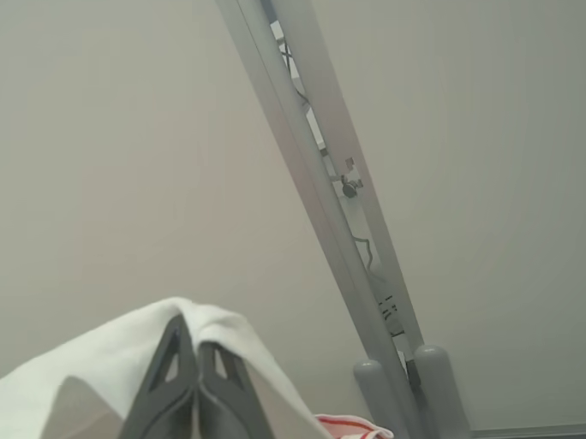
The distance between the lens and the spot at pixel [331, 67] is 44 cm.
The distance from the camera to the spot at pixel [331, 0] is 42 cm.
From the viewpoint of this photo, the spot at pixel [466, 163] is 47 cm away.
